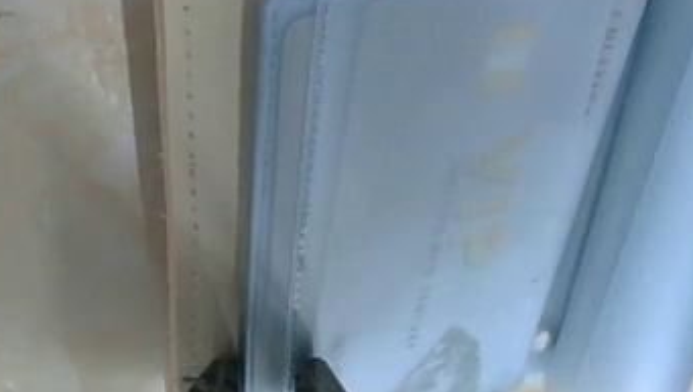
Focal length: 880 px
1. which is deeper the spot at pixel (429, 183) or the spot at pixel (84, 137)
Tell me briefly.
The spot at pixel (429, 183), I'd say.
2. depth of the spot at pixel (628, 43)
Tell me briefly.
Somewhere near 0.158 meters.
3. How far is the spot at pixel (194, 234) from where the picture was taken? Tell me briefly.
Roughly 0.130 meters from the viewpoint.
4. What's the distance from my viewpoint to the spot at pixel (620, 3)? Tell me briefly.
0.153 meters or so.
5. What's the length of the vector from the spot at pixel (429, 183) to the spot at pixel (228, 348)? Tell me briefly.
It comes to 0.043 meters.
